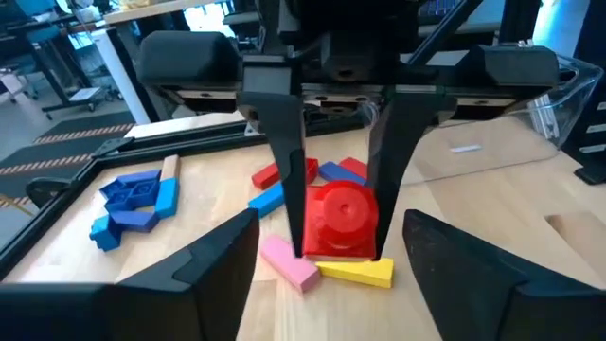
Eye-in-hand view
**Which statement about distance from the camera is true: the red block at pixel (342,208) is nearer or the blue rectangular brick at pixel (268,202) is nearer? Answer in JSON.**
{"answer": "the red block is nearer"}

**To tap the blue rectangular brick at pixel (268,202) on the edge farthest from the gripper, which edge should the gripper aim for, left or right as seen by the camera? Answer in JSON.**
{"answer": "left"}

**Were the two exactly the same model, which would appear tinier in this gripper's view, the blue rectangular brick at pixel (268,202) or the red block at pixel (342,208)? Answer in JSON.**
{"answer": "the blue rectangular brick"}

